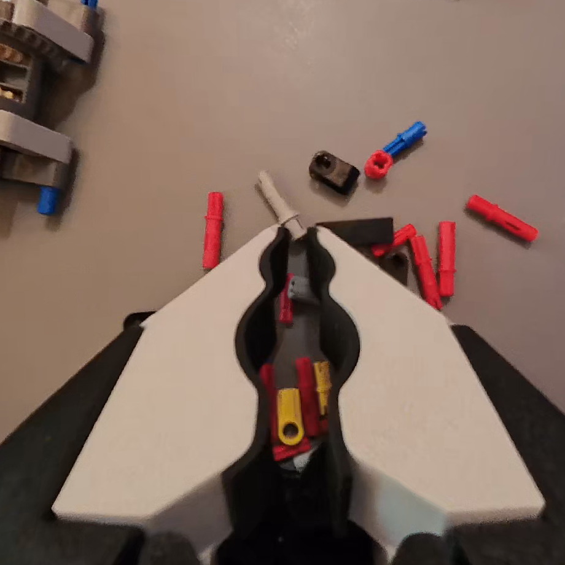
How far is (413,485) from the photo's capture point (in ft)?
0.216

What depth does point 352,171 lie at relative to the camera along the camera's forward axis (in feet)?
0.498

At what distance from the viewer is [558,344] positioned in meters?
0.155

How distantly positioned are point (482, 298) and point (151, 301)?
0.105 meters

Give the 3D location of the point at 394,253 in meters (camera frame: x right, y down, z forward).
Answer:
(0.035, -0.009, 0.151)

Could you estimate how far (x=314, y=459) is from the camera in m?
0.149

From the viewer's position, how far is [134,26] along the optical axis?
0.160 m

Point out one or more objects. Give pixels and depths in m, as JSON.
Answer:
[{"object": "grey tabletop", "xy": [161, 76], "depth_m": 0.160}, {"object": "small light-grey plastic pin", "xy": [276, 200], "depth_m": 0.153}]

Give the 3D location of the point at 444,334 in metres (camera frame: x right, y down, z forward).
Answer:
(0.031, 0.010, 0.092)

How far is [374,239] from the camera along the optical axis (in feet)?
0.502

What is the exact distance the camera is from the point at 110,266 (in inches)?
6.17

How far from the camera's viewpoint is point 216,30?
0.526 ft
